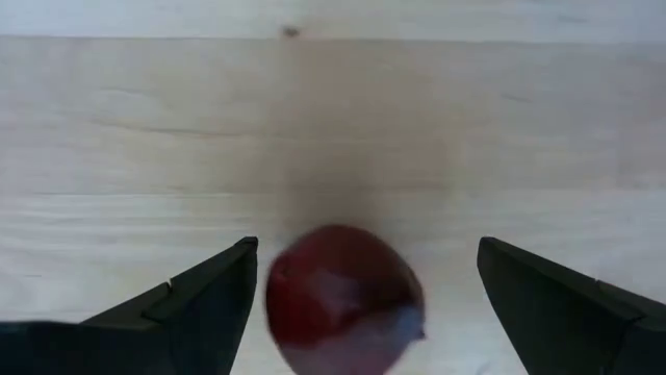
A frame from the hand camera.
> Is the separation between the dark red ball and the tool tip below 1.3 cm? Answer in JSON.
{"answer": false}
